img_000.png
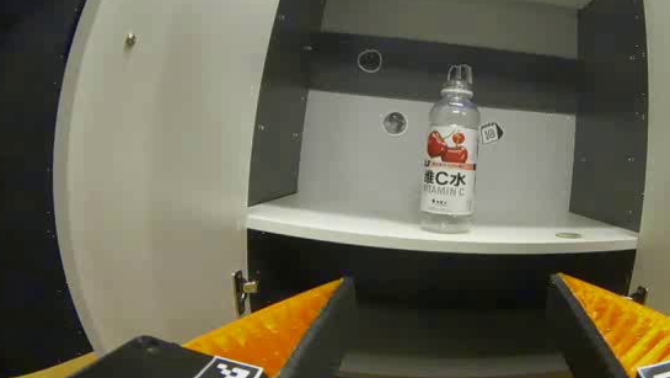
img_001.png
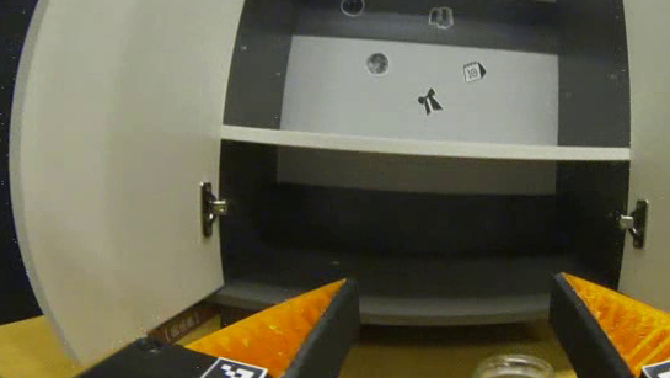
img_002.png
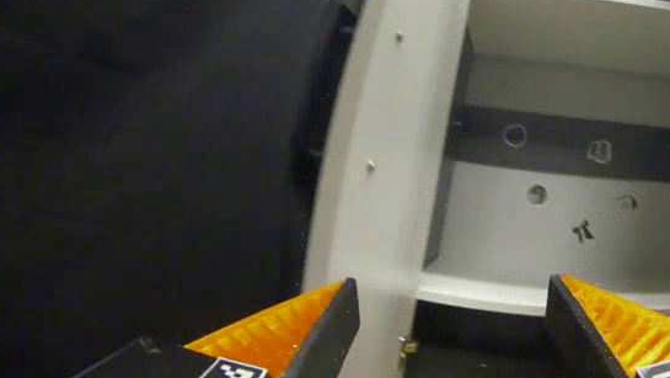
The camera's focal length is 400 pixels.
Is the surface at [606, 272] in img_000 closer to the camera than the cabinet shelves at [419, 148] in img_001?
no
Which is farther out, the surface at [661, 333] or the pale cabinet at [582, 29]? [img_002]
the pale cabinet at [582, 29]
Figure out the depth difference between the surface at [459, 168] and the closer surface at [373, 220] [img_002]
around 428 mm
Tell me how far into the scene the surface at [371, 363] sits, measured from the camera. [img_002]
around 322 mm
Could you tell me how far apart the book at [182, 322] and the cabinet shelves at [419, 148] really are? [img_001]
around 433 mm
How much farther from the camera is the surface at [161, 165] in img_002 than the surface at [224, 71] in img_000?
413 mm
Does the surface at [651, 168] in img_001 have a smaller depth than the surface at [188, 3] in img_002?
yes
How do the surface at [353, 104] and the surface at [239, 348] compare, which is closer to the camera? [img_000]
the surface at [239, 348]
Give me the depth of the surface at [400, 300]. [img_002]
around 372 mm
